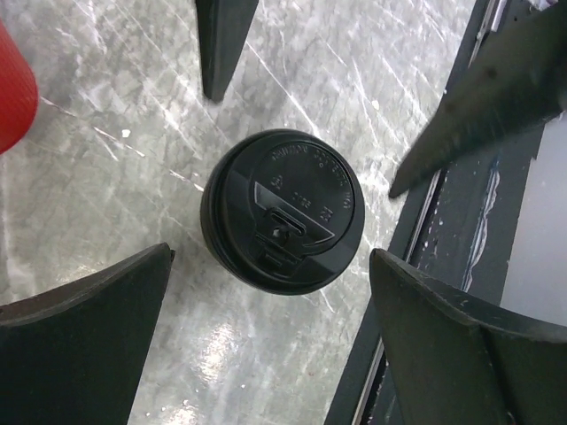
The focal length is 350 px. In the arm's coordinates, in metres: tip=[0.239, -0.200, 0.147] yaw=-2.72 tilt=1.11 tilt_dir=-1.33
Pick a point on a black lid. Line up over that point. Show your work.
Black lid: at (282, 214)
Where the gripper would land: (258, 258)
Offset right in the image: about 0.012 m
Offset up in the image: about 0.022 m
Image right, in the arm's axes = (cos(yaw), sin(yaw)) = (cos(-2.72), sin(-2.72)) = (-0.912, -0.409)
Image up, in the arm's axes = (-sin(yaw), cos(yaw)) = (0.409, -0.912)
Move = offset right * image right + offset up * image up = 0.012 * (-0.912, -0.409) + 0.022 * (0.409, -0.912) = (-0.002, -0.025) m
Goal = tip + move = (0.239, -0.200) + (-0.002, -0.025) = (0.237, -0.225) m
Distance to move = sqrt((-0.002)^2 + (-0.025)^2) = 0.025 m
Lined up before the move (within 0.02 m)? 0.025 >= 0.02, so no
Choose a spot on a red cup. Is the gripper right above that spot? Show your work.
Red cup: at (19, 86)
Where the gripper would land: (258, 258)
Offset right in the image: about -0.138 m
Offset up in the image: about 0.110 m
Image right, in the arm's axes = (cos(yaw), sin(yaw)) = (cos(-2.72), sin(-2.72)) = (-0.912, -0.409)
Image up, in the arm's axes = (-sin(yaw), cos(yaw)) = (0.409, -0.912)
Move = offset right * image right + offset up * image up = -0.138 * (-0.912, -0.409) + 0.110 * (0.409, -0.912) = (0.171, -0.044) m
Goal = tip + move = (0.239, -0.200) + (0.171, -0.044) = (0.410, -0.244) m
Distance to move = sqrt(0.171^2 + (-0.044)^2) = 0.177 m
Lined up (within 0.02 m)? 0.177 >= 0.02, so no
